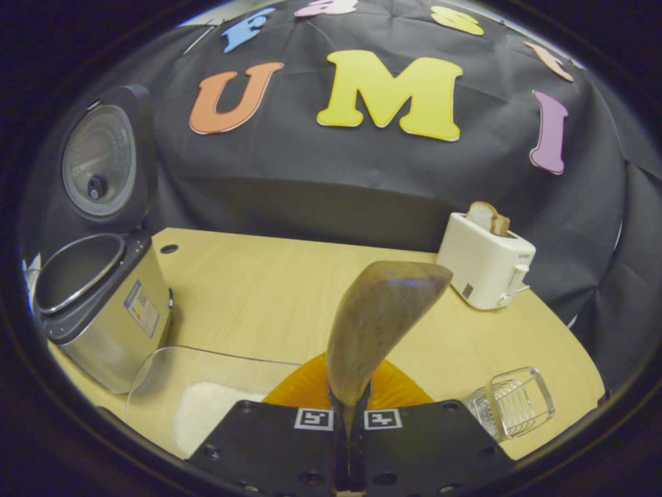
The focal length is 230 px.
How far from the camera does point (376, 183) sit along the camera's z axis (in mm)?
533

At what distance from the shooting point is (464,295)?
0.382 m

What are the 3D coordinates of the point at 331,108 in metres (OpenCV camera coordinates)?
(-0.005, -0.416, 0.487)

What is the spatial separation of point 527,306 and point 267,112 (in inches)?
33.99

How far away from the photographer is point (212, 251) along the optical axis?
1.736ft

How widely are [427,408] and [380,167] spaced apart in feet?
1.805

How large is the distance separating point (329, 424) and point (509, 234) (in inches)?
20.22

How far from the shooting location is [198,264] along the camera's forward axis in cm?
46.0

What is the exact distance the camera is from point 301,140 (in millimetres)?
532

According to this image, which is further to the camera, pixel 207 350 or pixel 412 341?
pixel 412 341

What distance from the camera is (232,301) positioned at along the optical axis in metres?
0.343

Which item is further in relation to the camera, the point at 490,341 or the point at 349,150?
the point at 349,150

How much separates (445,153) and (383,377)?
1.831 feet

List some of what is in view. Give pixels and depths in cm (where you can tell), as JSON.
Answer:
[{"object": "wire chopstick holder", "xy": [515, 404]}, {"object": "wooden table", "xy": [263, 290], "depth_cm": 38.3}, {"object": "cooker", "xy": [101, 311]}, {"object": "wooden spoon", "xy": [381, 324]}, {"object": "white toaster", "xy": [487, 266], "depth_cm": 33.1}]

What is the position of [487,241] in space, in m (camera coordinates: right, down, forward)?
(0.278, -0.022, 0.339)

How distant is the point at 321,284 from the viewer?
413mm

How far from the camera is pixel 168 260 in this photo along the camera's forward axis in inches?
18.46

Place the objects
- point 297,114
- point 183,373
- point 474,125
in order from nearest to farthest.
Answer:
1. point 183,373
2. point 474,125
3. point 297,114
